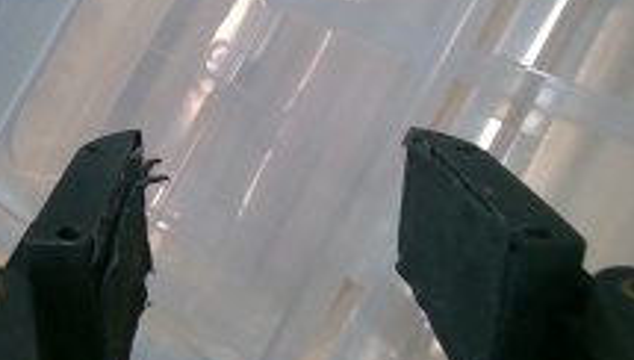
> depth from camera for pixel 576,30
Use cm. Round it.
31cm
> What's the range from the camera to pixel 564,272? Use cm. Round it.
8cm
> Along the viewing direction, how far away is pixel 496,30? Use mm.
323mm
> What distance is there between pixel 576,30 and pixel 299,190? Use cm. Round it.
15cm
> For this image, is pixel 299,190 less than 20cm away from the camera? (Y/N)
N
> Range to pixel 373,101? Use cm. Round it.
33cm
